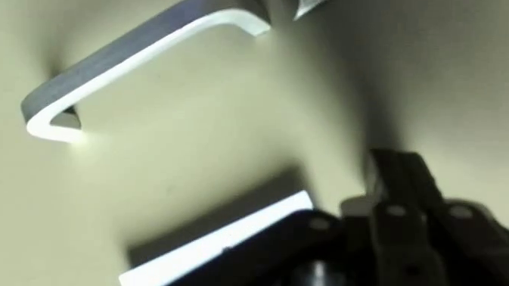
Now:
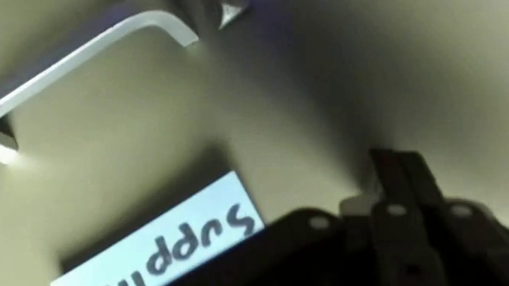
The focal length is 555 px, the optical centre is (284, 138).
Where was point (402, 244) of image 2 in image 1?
on the gripper
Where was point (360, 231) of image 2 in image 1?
on the gripper
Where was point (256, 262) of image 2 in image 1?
on the gripper
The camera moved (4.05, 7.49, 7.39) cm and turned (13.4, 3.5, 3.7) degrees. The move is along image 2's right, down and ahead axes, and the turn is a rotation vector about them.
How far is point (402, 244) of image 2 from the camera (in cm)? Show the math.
Match in image 1: it moves with the camera, so can't triangulate
Depth ~ 10.8 cm
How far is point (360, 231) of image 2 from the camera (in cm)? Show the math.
Match in image 1: it moves with the camera, so can't triangulate
Depth ~ 12.7 cm
